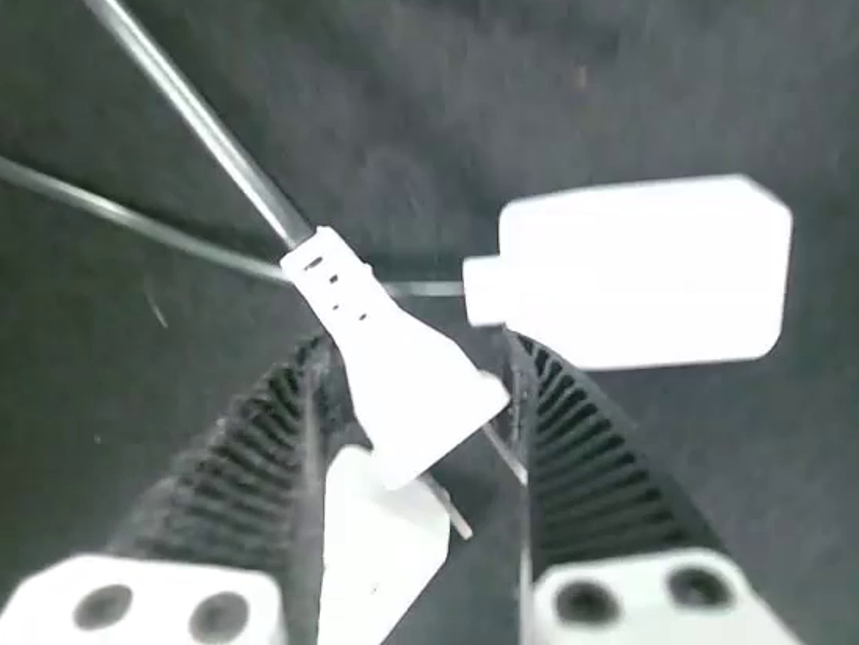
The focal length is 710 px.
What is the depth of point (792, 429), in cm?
15.9
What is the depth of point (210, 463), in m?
0.094
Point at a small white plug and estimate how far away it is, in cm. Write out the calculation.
Position in the image: (424, 397)
Edges: (298, 248), (453, 447)
Span in the image = √((453 - 298)² + (447 - 248)²) = 252 px
Real span ≈ 4.3 cm
Depth = focal length · real span / span in the image = 710 · 4.3 / 252 = 12.1 cm
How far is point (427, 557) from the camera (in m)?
0.155
